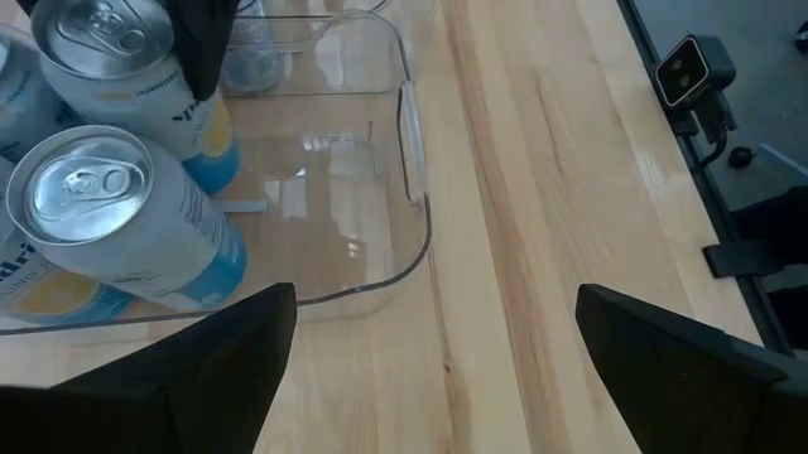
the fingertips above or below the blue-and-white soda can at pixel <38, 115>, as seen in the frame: below
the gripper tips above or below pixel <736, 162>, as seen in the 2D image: below
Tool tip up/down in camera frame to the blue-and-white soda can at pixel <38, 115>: up
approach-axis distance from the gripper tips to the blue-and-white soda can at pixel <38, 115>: 0.103 m
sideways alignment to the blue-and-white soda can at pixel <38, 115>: left 0.187 m
